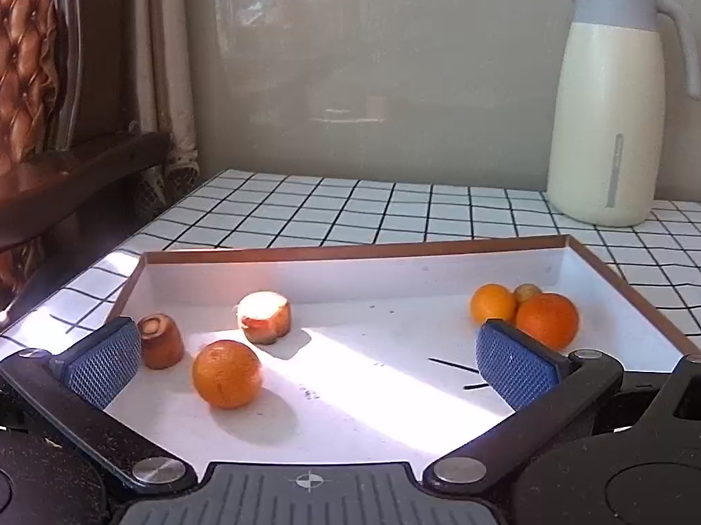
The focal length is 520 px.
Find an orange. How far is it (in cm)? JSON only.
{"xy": [228, 373], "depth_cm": 26.2}
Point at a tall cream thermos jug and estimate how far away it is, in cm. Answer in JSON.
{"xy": [610, 107], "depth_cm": 46.1}
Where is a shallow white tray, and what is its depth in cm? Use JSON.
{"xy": [358, 386], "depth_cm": 29.0}
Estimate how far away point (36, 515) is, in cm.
4.6
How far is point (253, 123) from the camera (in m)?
0.728
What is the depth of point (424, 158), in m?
0.675
